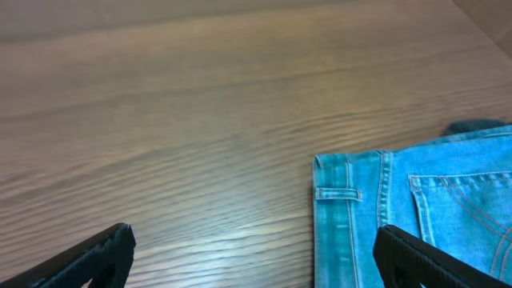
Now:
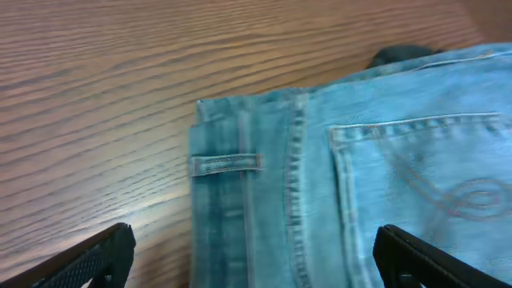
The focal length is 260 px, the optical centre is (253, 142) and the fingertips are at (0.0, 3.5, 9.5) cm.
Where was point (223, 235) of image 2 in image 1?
[335, 239]
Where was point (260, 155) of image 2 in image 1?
[359, 191]
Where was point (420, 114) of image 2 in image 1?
[482, 169]
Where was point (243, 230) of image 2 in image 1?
[349, 238]
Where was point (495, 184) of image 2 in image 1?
out of view
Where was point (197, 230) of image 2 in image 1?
[318, 234]
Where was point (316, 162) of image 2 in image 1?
[400, 199]
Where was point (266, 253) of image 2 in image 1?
[364, 255]
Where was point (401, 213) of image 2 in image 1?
[471, 242]
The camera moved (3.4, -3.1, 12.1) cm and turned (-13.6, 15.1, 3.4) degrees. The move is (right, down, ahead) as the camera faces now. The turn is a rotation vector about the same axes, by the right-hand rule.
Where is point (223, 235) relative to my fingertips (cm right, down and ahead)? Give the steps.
Same point in image 1: (335, 239)
Lens distortion: small
Corrected for the turn = (335, 239) rotated by (13.6, -15.1, -3.4) degrees = (265, 168)
Parallax in y = 168 - 235 = -67 px
Pixels from centre = 168 - 142 = 26 px
Depth = (focal length · move down - pixels from centre · move ahead) / parallax = (260 · (-3.1) - 26 · 12.1) / (-67) = (-806 - 314.6) / (-67) = -1120.6 / (-67) = 16.7 cm
Right of the camera = (x - centre x) · depth / focal length = (223 - 253) · 16.7 / 260 = -1.9 cm
Down from the camera = (y - centre y) · depth / focal length = (235 - 142) · 16.7 / 260 = 6.0 cm
Offset = (right, down, depth) - fingertips = (-1.9, 6.0, 16.7) - (0.0, 3.5, 9.5) = (-1.9, 2.5, 7.2) cm
If I closed now, would that point be between the fingertips? no
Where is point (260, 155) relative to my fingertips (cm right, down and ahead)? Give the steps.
Same point in image 1: (359, 191)
Lens distortion: small
Corrected for the turn = (359, 191) rotated by (13.6, -15.1, -3.4) degrees = (285, 123)
Parallax in y = 123 - 155 = -32 px
Pixels from centre = 123 - 142 = -19 px
Depth = (focal length · move down - pixels from centre · move ahead) / parallax = (260 · (-3.1) - (-19) · 12.1) / (-32) = (-806 - (-229.9)) / (-32) = -576.1 / (-32) = 18.0 cm
Right of the camera = (x - centre x) · depth / focal length = (260 - 253) · 18.0 / 260 = 0.5 cm
Down from the camera = (y - centre y) · depth / focal length = (155 - 142) · 18.0 / 260 = 0.9 cm
Offset = (right, down, depth) - fingertips = (0.5, 0.9, 18.0) - (0.0, 3.5, 9.5) = (0.5, -2.6, 8.5) cm
If I closed now, would that point be between the fingertips? no
